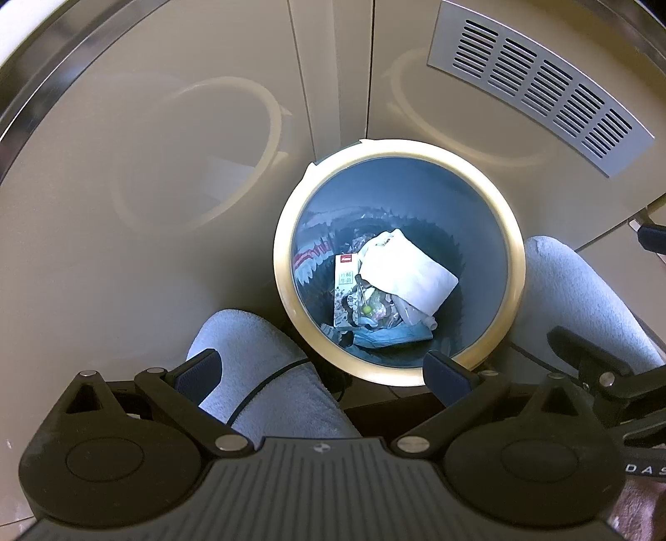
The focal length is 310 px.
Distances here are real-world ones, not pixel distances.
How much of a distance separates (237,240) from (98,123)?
8.95 inches

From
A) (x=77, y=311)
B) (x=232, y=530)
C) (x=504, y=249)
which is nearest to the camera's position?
(x=232, y=530)

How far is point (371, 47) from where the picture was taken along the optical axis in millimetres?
273

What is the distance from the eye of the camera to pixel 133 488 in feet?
0.130

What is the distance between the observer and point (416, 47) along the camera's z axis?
0.799ft

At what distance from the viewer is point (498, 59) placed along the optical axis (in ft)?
0.657

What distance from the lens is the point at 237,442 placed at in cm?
6.1

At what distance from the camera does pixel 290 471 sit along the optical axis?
51 mm

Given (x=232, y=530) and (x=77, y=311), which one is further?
(x=77, y=311)

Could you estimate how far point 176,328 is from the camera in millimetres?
307

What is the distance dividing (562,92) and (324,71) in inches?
10.26

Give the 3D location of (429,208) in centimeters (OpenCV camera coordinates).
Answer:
(16.3, -10.9, 46.2)

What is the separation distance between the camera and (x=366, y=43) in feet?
0.883

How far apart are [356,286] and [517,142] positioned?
0.352m

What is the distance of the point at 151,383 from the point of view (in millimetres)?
82

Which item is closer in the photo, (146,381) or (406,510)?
(406,510)

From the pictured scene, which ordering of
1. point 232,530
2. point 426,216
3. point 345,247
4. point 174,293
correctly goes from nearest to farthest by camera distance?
1. point 232,530
2. point 174,293
3. point 426,216
4. point 345,247

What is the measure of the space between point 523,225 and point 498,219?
0.092 m

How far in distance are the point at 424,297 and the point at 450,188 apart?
0.623ft

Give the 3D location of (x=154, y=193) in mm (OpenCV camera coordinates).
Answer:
(-123, -61, 196)

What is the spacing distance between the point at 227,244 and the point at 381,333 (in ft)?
0.936

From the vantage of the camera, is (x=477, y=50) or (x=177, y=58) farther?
(x=477, y=50)

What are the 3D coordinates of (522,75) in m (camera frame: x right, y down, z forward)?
(0.182, -0.186, 0.198)
